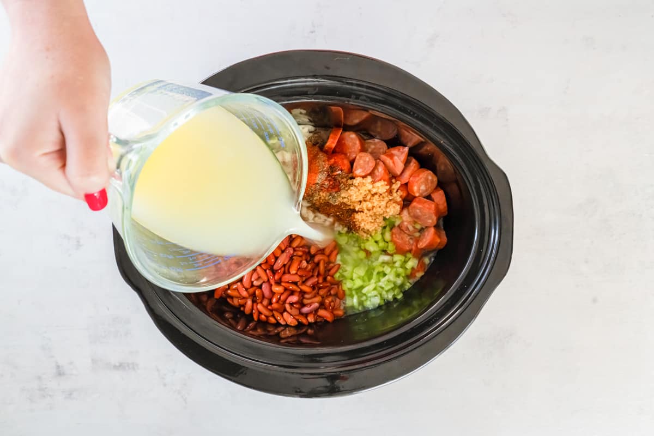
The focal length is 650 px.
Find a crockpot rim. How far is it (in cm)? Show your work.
Pixel: (461, 312)
Edges: (147, 305), (510, 197)
Apparent span = sqrt((510 - 147)**2 + (305 - 197)**2) = 379 px
Physical span ~ 35.2 cm
Distance = focal length * physical span / apparent span = 650 * 35.2 / 379 = 60.4 cm
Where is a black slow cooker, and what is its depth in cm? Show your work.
Pixel: (385, 325)
Edges: (267, 390), (444, 99)
Apparent span = sqrt((444 - 267)**2 + (390 - 99)**2) = 341 px
Physical span ~ 31.9 cm
Distance = focal length * physical span / apparent span = 650 * 31.9 / 341 = 60.8 cm
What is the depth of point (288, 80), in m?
0.60
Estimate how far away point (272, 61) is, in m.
0.60
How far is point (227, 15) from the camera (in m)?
0.70
